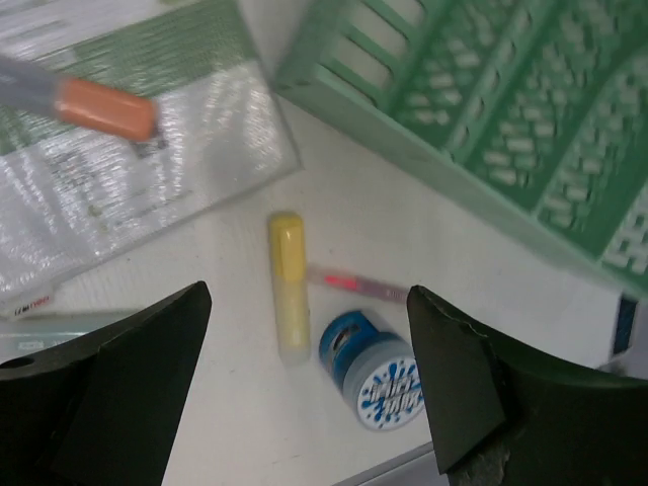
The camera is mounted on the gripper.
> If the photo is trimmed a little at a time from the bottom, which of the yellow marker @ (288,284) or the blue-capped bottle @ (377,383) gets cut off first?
The blue-capped bottle.
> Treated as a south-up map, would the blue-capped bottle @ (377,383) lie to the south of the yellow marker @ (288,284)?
No.
